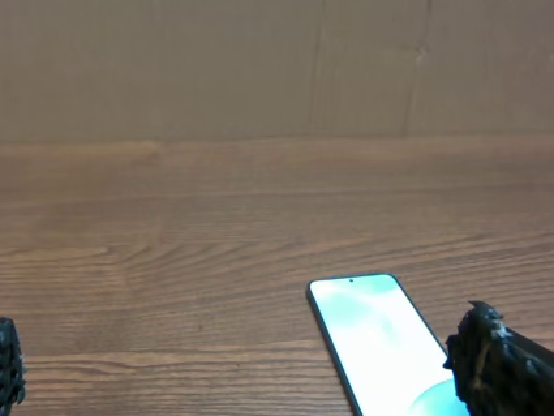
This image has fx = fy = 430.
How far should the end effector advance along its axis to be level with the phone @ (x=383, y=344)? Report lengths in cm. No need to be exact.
15 cm.
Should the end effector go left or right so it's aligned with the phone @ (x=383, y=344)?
Right.
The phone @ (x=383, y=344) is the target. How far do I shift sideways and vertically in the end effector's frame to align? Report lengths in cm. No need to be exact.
11 cm to the right, 15 cm down.
